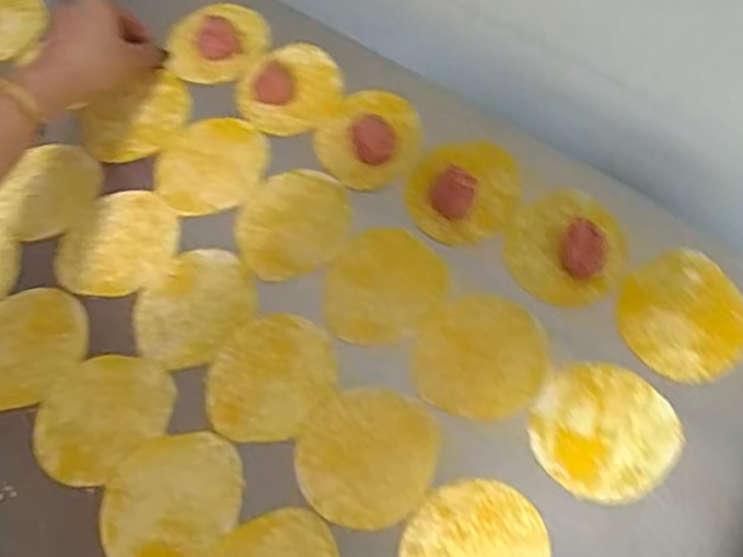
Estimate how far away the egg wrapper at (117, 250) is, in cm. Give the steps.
Edge pixels: (58, 245), (178, 245)
Actual span: about 8.8 cm
Span in the image = 178 - 58 = 120 px
Focal length: about 750 px
Depth = focal length * actual span / span in the image = 750 * 8.8 / 120 = 55.0 cm
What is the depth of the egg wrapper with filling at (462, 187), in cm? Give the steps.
Edge pixels: (404, 191), (520, 191)
Actual span: about 8.4 cm
Span in the image = 520 - 404 = 116 px
Depth = focal length * actual span / span in the image = 750 * 8.4 / 116 = 54.3 cm
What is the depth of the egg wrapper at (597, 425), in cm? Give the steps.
Edge pixels: (528, 436), (684, 436)
Actual span: about 9.6 cm
Span in the image = 684 - 528 = 156 px
Depth = focal length * actual span / span in the image = 750 * 9.6 / 156 = 46.2 cm
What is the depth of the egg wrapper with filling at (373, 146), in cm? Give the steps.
Edge pixels: (313, 140), (420, 140)
Actual span: about 8.3 cm
Span in the image = 420 - 313 = 107 px
Depth = focal length * actual span / span in the image = 750 * 8.3 / 107 = 58.2 cm
